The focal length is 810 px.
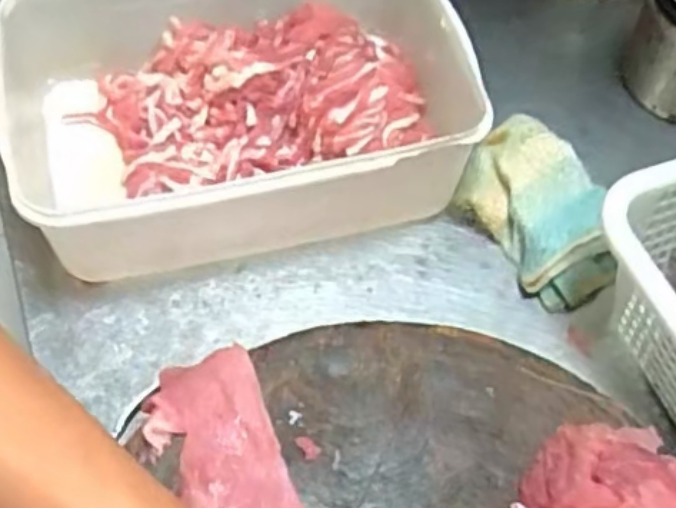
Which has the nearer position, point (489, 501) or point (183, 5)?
point (489, 501)

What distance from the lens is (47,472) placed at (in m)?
0.35

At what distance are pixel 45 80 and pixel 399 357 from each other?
0.46m

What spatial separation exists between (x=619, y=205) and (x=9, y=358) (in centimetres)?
42.4

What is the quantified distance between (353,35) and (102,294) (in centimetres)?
33.4

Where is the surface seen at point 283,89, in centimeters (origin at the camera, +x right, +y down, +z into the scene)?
(-4.9, -14.8, 74.6)

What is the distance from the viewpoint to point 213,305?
0.69 m

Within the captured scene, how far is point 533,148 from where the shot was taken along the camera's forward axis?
73.8 centimetres

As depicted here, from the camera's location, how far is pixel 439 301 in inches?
27.75

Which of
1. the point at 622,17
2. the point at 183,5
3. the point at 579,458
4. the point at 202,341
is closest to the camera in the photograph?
the point at 579,458

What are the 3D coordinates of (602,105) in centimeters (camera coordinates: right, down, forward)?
(28.4, -15.9, 89.8)

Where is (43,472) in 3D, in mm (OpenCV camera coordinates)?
(-129, 96, 347)

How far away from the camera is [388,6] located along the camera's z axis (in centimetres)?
77.4

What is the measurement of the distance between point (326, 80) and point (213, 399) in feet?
1.11

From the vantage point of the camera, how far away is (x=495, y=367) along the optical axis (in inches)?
22.42

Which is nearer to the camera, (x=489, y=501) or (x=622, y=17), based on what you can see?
(x=489, y=501)

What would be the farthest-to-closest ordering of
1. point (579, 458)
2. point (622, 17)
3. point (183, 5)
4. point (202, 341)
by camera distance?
point (622, 17) → point (183, 5) → point (202, 341) → point (579, 458)

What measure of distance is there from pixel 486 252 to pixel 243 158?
235mm

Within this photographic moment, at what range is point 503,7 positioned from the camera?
0.93 m

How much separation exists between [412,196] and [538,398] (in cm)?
20.7

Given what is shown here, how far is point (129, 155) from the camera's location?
2.462ft
